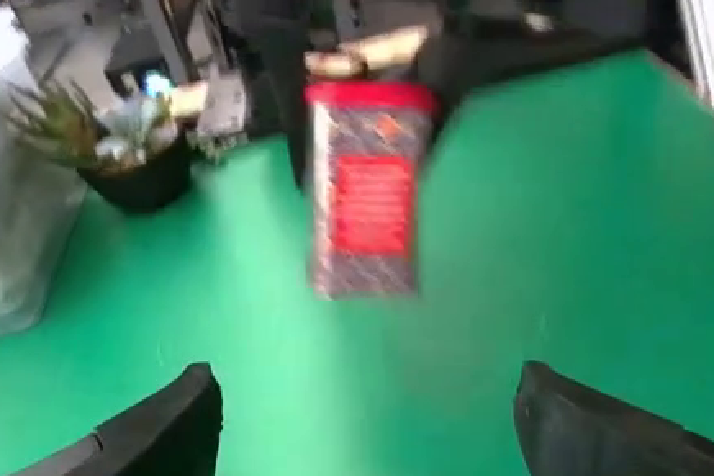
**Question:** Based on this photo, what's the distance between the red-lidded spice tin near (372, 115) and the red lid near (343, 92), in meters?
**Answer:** Around 0.014 meters

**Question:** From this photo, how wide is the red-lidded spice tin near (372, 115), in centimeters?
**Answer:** Around 4.1 centimeters

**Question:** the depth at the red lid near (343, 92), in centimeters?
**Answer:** Around 19.6 centimeters

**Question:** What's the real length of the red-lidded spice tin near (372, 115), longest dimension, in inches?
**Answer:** Around 3.3 inches

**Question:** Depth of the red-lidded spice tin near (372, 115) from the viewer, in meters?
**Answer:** Around 0.198 meters

